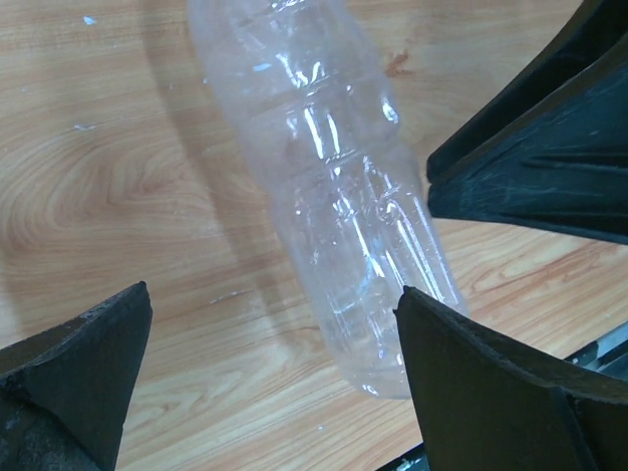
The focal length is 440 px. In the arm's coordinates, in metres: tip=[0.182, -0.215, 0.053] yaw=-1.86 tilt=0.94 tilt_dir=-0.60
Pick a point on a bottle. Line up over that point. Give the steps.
Bottle: at (289, 55)
Going straight down, the gripper lands at: (233, 283)
Gap right in the image ≈ 0.023 m
Gap up in the image ≈ 0.102 m
Image right, in the arm's axes = (cos(yaw), sin(yaw)) = (cos(-1.86), sin(-1.86)) = (-0.285, -0.958)
Image up, in the arm's axes = (-sin(yaw), cos(yaw)) = (0.958, -0.285)
Move = gap right * image right + gap up * image up = 0.023 * (-0.285, -0.958) + 0.102 * (0.958, -0.285) = (0.091, -0.051) m
Target = tip + move = (0.182, -0.215) + (0.091, -0.051) = (0.273, -0.266) m
Distance to move = sqrt(0.091^2 + (-0.051)^2) = 0.104 m
Lined up already (within 0.02 m)? 0.104 >= 0.02, so no
